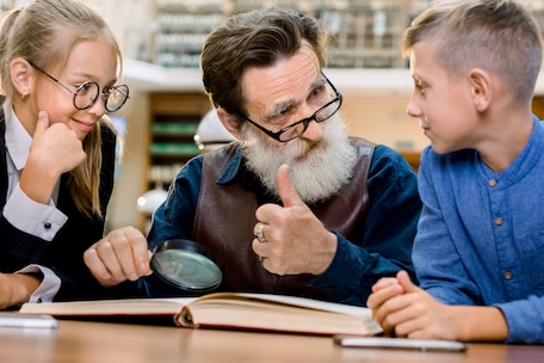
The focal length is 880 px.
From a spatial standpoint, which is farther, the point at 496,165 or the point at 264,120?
the point at 264,120

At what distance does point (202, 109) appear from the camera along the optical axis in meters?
12.4

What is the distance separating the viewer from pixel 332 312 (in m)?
1.28

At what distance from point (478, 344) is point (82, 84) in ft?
3.34

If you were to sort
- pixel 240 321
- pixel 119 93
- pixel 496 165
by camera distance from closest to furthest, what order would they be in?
pixel 240 321, pixel 496 165, pixel 119 93

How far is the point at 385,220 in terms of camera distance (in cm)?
190

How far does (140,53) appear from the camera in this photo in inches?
488

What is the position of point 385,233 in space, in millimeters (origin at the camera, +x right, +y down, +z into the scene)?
(246, 112, 1898)

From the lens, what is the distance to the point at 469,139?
153 centimetres

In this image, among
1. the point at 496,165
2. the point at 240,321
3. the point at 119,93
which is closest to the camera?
the point at 240,321

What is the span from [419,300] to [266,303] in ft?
0.87

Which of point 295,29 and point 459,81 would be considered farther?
point 295,29

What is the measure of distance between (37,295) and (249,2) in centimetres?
1113

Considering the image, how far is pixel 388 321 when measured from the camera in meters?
1.21

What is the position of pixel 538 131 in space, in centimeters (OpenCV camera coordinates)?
(46, -8, 150)

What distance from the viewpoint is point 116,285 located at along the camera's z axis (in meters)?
1.71

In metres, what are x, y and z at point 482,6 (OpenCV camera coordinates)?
(0.39, -0.32, 1.60)

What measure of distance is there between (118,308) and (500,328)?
551 millimetres

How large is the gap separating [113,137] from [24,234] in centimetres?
57

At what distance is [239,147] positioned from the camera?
2.14 meters

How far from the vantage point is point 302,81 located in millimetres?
1979

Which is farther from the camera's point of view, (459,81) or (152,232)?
(152,232)

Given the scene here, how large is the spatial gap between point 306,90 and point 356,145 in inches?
7.8
